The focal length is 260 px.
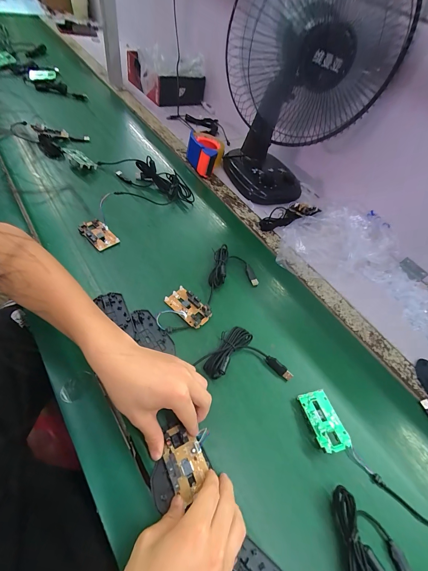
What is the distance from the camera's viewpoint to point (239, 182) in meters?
0.718

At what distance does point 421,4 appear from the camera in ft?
1.398

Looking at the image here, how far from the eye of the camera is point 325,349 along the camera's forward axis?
0.455 metres

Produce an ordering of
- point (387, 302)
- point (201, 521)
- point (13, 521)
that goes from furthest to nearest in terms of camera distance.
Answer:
point (387, 302)
point (13, 521)
point (201, 521)

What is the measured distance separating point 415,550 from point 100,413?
1.375ft

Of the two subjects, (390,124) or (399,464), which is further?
(390,124)

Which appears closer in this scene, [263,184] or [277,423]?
[277,423]

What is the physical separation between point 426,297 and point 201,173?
62.6 cm

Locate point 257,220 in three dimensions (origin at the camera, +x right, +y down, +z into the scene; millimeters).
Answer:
(106, -159, 637)

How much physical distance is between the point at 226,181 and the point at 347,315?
479 millimetres

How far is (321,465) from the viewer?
348 millimetres

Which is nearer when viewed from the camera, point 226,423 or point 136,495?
point 136,495

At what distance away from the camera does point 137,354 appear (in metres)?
0.305

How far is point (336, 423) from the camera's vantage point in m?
0.370

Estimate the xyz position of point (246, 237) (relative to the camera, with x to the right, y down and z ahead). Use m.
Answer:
(0.075, -0.112, 0.602)

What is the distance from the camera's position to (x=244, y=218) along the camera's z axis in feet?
2.105

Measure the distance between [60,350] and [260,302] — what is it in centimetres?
33.6

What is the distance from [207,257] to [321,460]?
37.5 cm

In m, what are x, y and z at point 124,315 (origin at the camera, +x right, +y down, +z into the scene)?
(-0.144, 0.047, 0.418)

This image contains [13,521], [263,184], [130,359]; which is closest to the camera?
[130,359]

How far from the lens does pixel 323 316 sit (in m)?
0.496

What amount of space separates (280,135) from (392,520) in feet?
2.296

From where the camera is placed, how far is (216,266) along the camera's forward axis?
51.0 centimetres
